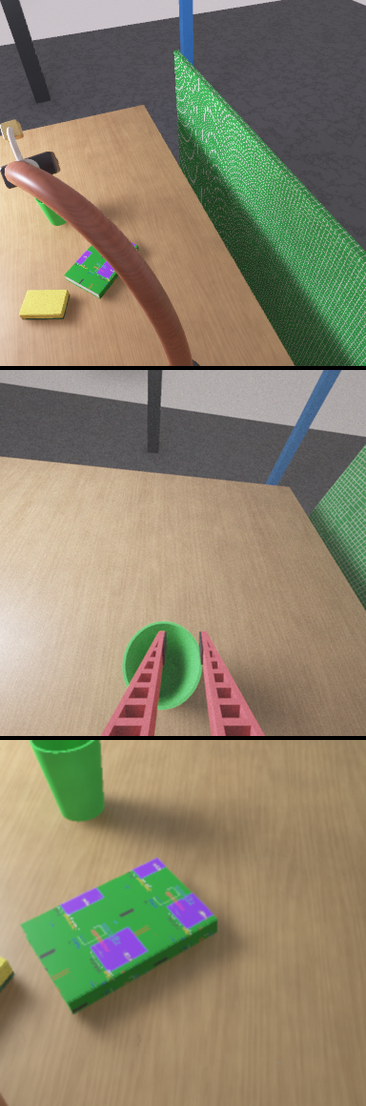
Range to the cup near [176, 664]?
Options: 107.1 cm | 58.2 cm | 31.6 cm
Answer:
31.6 cm
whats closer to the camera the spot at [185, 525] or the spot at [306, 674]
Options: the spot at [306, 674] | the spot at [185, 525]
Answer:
the spot at [306, 674]
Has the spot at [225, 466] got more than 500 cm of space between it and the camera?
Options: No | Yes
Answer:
No
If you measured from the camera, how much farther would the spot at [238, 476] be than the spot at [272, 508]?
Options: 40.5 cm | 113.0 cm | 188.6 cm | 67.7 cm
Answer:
188.6 cm
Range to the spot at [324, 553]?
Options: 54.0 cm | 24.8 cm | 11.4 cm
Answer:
54.0 cm
